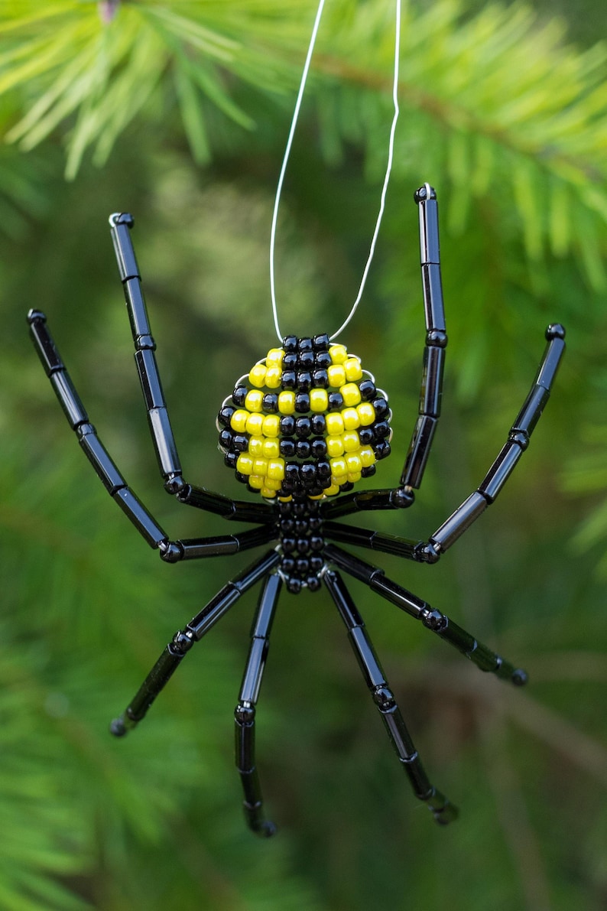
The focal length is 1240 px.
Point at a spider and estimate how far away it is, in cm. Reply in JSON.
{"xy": [305, 494], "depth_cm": 15.4}
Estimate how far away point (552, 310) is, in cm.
17.1
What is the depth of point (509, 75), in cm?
15.4
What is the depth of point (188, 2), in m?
0.141
